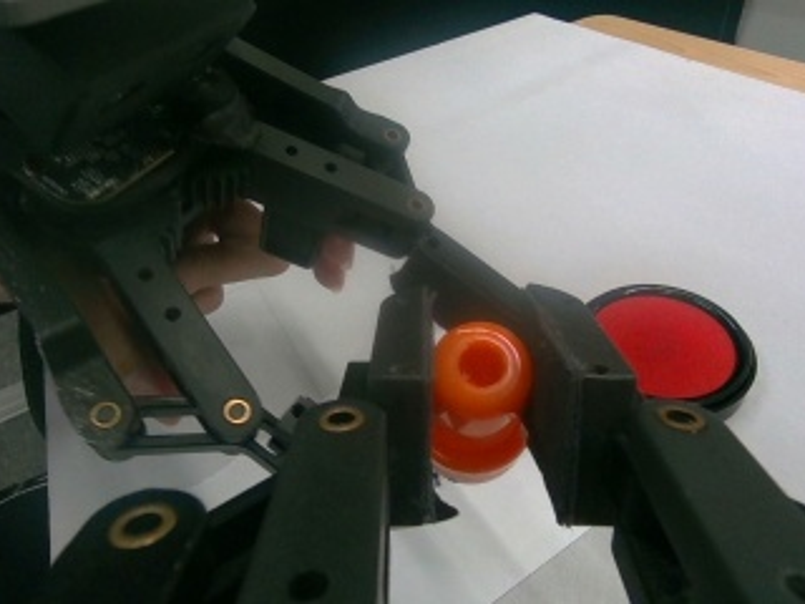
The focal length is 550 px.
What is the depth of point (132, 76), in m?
0.09
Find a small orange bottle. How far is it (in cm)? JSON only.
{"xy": [484, 373], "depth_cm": 9.4}
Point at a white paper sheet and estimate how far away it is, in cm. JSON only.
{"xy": [620, 167], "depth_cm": 33.6}
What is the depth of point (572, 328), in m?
0.09
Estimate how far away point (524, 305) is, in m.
0.11
